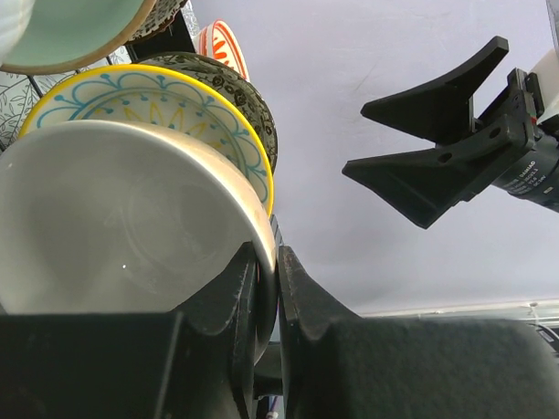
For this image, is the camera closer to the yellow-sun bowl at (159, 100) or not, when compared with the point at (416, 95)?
Yes
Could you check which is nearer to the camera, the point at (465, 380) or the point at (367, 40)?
The point at (465, 380)
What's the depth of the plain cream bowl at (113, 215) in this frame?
16.2 cm
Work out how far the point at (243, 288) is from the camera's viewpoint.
9.8 cm
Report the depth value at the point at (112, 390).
3.0 cm
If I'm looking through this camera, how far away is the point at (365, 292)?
74.6 cm
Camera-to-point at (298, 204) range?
64.7 cm
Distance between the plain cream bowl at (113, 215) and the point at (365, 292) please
65.9 cm
